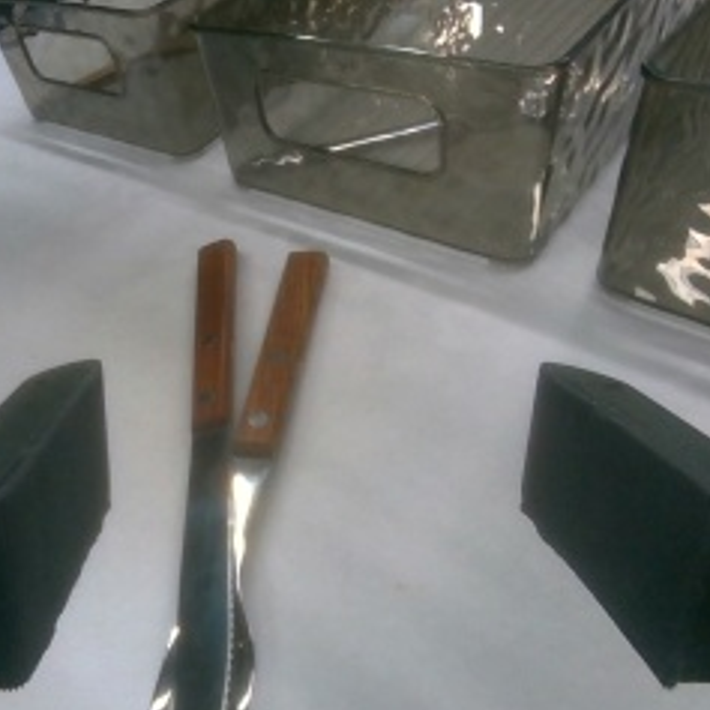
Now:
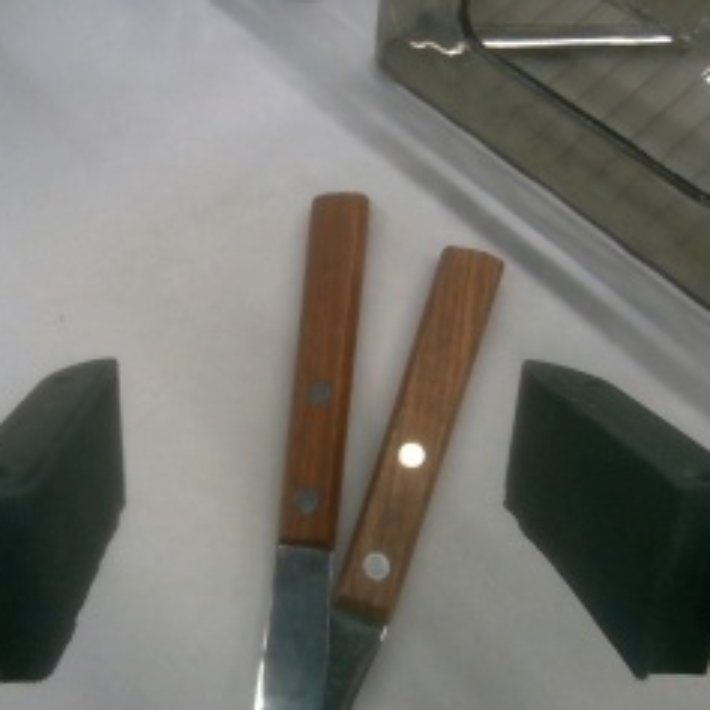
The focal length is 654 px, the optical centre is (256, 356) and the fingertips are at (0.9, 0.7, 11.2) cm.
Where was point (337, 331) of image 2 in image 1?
[217, 308]
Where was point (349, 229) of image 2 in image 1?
[221, 257]
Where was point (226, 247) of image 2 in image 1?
[145, 295]
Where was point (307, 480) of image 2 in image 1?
[206, 386]
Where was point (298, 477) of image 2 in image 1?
[200, 390]
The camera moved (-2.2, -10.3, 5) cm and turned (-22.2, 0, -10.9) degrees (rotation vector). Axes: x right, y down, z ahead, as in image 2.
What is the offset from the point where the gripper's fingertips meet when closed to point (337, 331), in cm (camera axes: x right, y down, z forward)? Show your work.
In image 1: (217, 308)
Lens distortion: small
With the camera's turn undone = (217, 308) rotated by (22.2, 0, 10.9) degrees = (250, 25)
Parallax in y = 25 - 331 = -306 px
Pixels from centre = 25 - 356 = -331 px
Depth = (focal length * move down - pixels from centre * move ahead) / parallax = (654 * (-10.3) - (-331) * 5) / (-306) = (-6736.2 - (-1655)) / (-306) = -5081.2 / (-306) = 16.6 cm
Right of the camera = (x - centre x) * depth / focal length = (337 - 256) * 16.6 / 654 = 2.1 cm
Down from the camera = (y - centre y) * depth / focal length = (331 - 356) * 16.6 / 654 = -0.6 cm
From the fingertips = (right, down, depth) - fingertips = (2.1, -0.6, 16.6) - (0.9, 0.7, 11.2) = (1.2, -1.3, 5.4) cm
Between the fingers? no
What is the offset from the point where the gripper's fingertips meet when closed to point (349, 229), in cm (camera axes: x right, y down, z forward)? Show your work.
In image 1: (221, 257)
Lens distortion: small
With the camera's turn undone = (221, 257) rotated by (22.2, 0, 10.9) degrees = (265, -38)
Parallax in y = -38 - 229 = -267 px
Pixels from centre = -38 - 356 = -394 px
Depth = (focal length * move down - pixels from centre * move ahead) / parallax = (654 * (-10.3) - (-394) * 5) / (-267) = (-6736.2 - (-1970)) / (-267) = -4766.2 / (-267) = 17.9 cm
Right of the camera = (x - centre x) * depth / focal length = (349 - 256) * 17.9 / 654 = 2.5 cm
Down from the camera = (y - centre y) * depth / focal length = (229 - 356) * 17.9 / 654 = -3.5 cm
From the fingertips = (right, down, depth) - fingertips = (2.5, -3.5, 17.9) - (0.9, 0.7, 11.2) = (1.6, -4.2, 6.7) cm
Between the fingers? no
